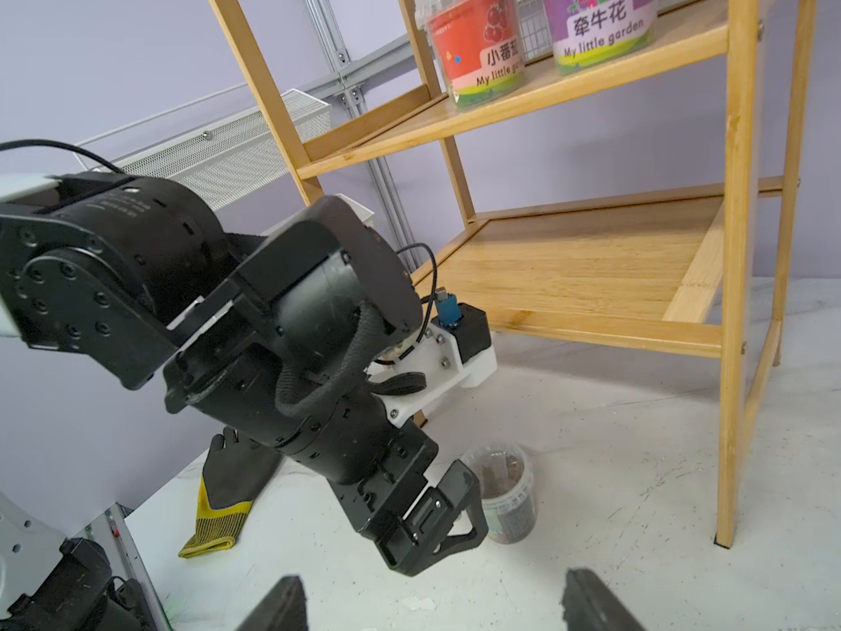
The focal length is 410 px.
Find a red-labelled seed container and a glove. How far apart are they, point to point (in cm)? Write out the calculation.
Red-labelled seed container: at (474, 29), depth ≈ 26.3 cm
Glove: at (240, 465), depth ≈ 59.7 cm
Difference across the image ≈ 45.5 cm
Depth difference = 59.7 − 26.3 = 33.4 cm
Straight-line distance = √(difference across the image² + depth difference²) = √(45.5² + 33.4²) = 56.4 cm
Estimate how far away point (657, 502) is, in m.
0.362
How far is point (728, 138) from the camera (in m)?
0.174
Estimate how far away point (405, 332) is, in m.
0.179
